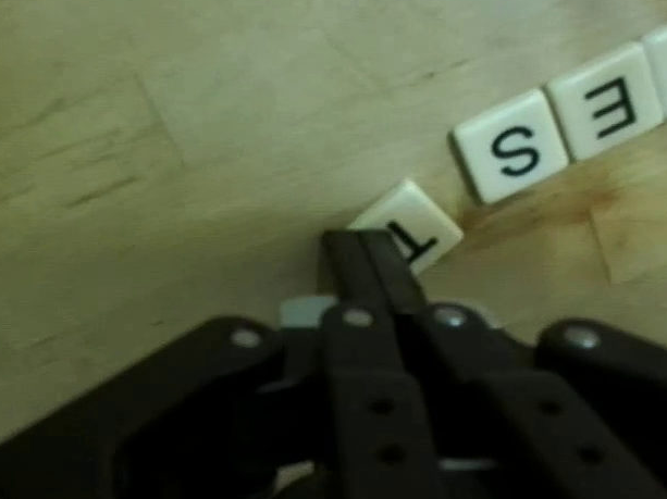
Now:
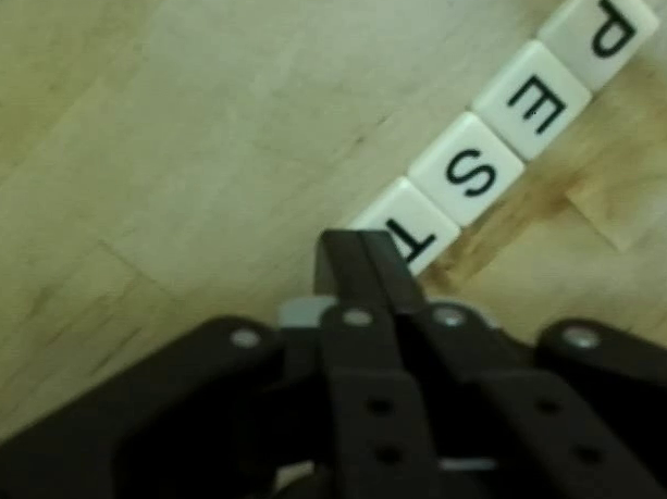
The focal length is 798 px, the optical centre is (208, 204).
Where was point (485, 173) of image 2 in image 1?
[529, 156]
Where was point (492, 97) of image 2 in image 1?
[572, 83]
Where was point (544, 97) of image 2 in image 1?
[620, 103]
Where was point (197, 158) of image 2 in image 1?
[267, 26]
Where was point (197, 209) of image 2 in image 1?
[245, 79]
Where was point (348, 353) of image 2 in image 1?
on the gripper
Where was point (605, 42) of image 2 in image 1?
out of view
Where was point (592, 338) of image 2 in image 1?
on the gripper
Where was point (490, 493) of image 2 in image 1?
on the gripper
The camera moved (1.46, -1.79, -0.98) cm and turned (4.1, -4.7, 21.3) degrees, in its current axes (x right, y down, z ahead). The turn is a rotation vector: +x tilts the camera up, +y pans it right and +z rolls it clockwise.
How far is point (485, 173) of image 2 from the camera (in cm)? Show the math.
In image 1: (529, 156)
Lens distortion: small
With the camera's turn undone = (529, 156) rotated by (-4.1, 4.7, -21.3) degrees = (573, 82)
Disparity in y = 82 - 173 = -91 px
Pixels from centre = 82 - 204 = -122 px
Depth = (focal length * move down - pixels from centre * move ahead) / disparity = (798 * (-1.79) - (-122) * (-0.98)) / (-91) = (-1428.42 - 119.56) / (-91) = -1547.98 / (-91) = 17.0 cm
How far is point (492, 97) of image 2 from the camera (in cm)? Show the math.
In image 1: (572, 83)
Lens distortion: small
With the camera's turn undone = (572, 83) rotated by (-4.1, 4.7, -21.3) degrees = (586, -3)
Disparity in y = -3 - 97 = -100 px
Pixels from centre = -3 - 204 = -207 px
Depth = (focal length * move down - pixels from centre * move ahead) / disparity = (798 * (-1.79) - (-207) * (-0.98)) / (-100) = (-1428.42 - 202.86) / (-100) = -1631.28 / (-100) = 16.3 cm
